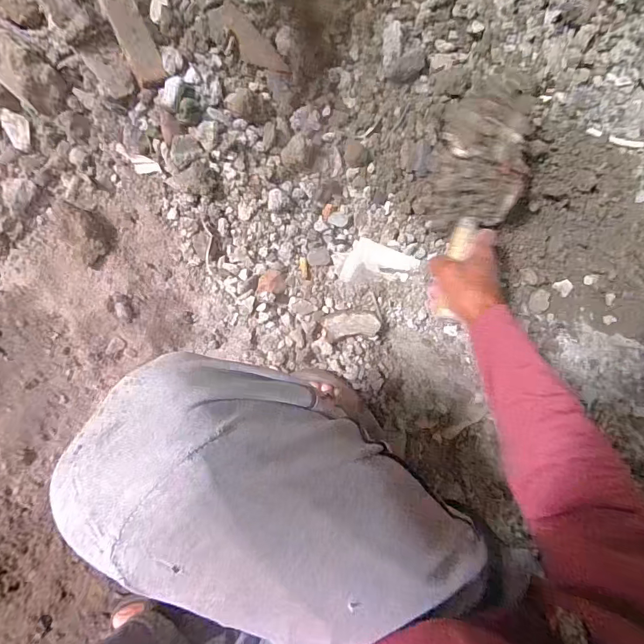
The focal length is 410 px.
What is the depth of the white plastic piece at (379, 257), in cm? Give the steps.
Edges: (343, 262), (421, 262)
Real size ≈ 10.6 cm
Size in pixels = 421 - 343 = 78 px
Depth = focal length · real size / size in pixels = 410 · 10.6 / 78 = 55.7 cm
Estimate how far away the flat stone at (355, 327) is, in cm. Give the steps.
Edges: (322, 329), (381, 322)
Real size ≈ 8.0 cm
Size in pixels = √((381 - 322)² + (329 - 322)²) = 59 px
Depth = focal length · real size / size in pixels = 410 · 8.0 / 59 = 55.6 cm
